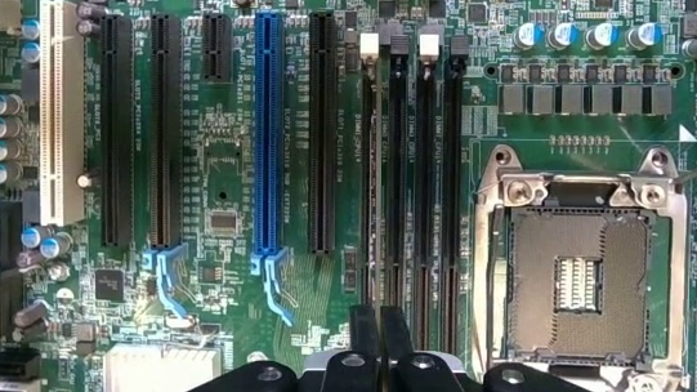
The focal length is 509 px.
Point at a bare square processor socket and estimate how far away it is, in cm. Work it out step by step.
Pixel: (583, 285)
Edge pixels: (472, 270), (684, 273)
Size in the image = sqrt((684 - 472)^2 + (273 - 270)^2) = 212 px
True size ≈ 7.7 cm
Distance = focal length * true size / size in the image = 509 * 7.7 / 212 = 18.5 cm
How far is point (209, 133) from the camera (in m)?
0.201
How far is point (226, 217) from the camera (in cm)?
20.1
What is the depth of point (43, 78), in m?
0.189
